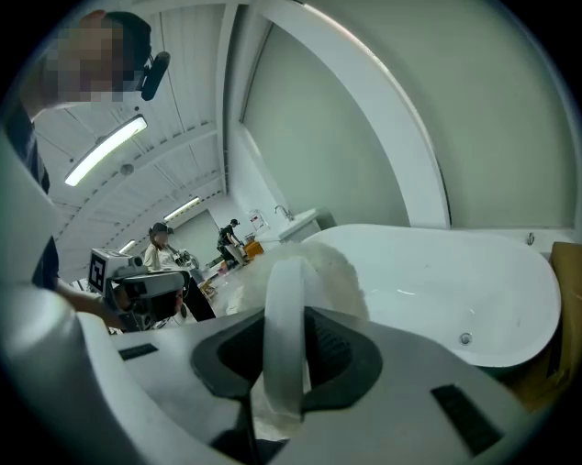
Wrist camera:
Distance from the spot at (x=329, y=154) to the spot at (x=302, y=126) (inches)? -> roughly 14.2 in
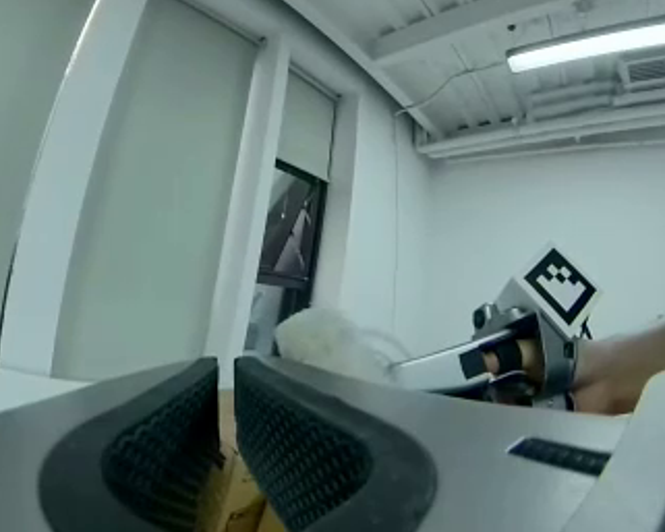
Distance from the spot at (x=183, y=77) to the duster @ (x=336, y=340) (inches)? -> roughly 62.5 in
